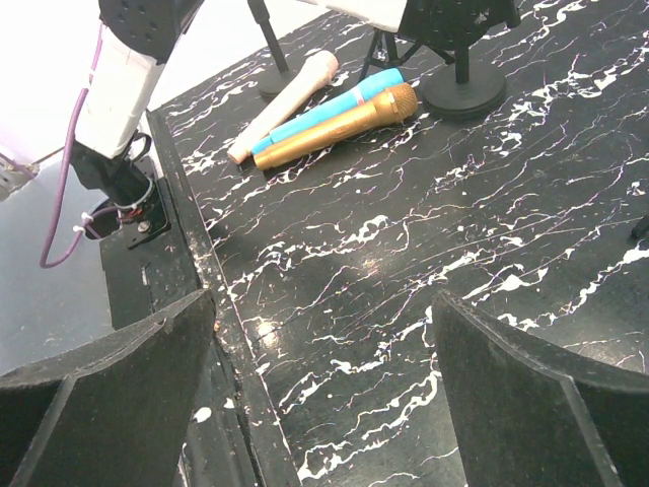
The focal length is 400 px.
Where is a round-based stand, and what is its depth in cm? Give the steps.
Location: (453, 100)
Edge pixels: (424, 97), (505, 84)
Span in the image = √((505 - 424)² + (97 - 84)²) = 82 px
Real span ≈ 10.3 cm
Depth = focal length × real span / span in the image = 400 × 10.3 / 82 = 50.2 cm
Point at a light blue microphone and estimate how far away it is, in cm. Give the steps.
Location: (372, 85)
Edge pixels: (254, 147), (400, 72)
Span in the image = √((400 - 254)² + (147 - 72)²) = 164 px
Real span ≈ 23.0 cm
Depth = focal length × real span / span in the image = 400 × 23.0 / 164 = 56.1 cm
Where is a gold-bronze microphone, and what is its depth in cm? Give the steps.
Location: (395, 103)
Edge pixels: (262, 170), (415, 94)
Span in the image = √((415 - 262)² + (170 - 94)²) = 171 px
Real span ≈ 22.9 cm
Depth = focal length × real span / span in the image = 400 × 22.9 / 171 = 53.6 cm
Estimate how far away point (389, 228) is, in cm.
45.1
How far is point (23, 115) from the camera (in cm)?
75.0
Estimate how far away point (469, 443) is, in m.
0.111
